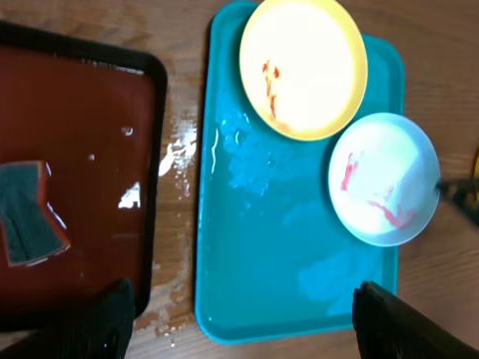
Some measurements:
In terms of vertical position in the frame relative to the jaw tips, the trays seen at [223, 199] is further up.
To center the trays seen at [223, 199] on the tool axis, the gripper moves 2.8 cm to the left and 12.2 cm down.
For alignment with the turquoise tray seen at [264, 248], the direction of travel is right.
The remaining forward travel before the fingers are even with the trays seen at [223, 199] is 27.2 cm.
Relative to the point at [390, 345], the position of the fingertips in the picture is higher.
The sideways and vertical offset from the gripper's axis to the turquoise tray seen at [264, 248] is 2.4 cm to the right and 18.8 cm down.
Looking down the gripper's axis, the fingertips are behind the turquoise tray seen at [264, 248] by 26.2 cm.
